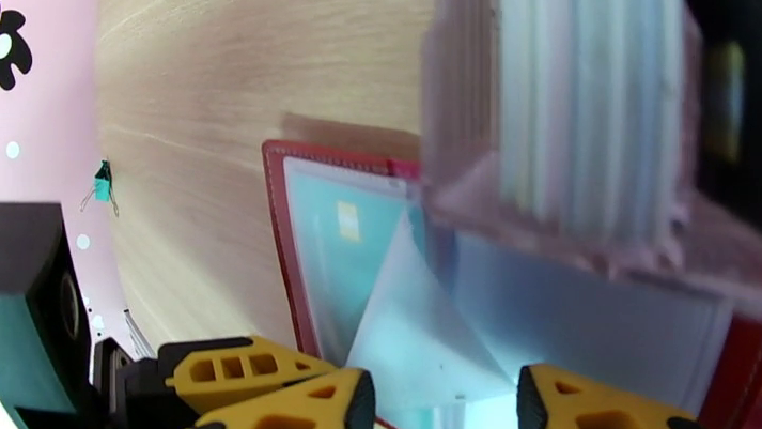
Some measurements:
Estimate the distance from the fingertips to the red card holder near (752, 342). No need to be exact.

about 3 in

